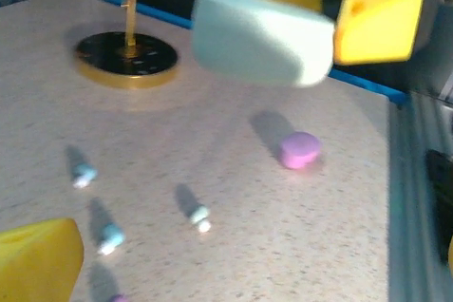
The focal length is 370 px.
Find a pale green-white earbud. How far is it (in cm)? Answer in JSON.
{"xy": [198, 215], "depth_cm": 35.3}
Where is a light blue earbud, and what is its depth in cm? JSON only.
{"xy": [84, 174], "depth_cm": 36.3}
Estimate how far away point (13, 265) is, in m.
0.069
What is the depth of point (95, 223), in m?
0.332
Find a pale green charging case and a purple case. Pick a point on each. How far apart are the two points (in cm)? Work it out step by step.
Pale green charging case: pixel (260, 39), depth ~ 11.6 cm
Purple case: pixel (299, 151), depth ~ 44.8 cm
Gap in the image plane ~ 9.0 cm
Depth gap = 44.8 - 11.6 = 33.2 cm
Straight-line distance = sqrt(gap in the image plane**2 + depth gap**2) = sqrt(9.0**2 + 33.2**2) = 34.4 cm
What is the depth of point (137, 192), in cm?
37.2
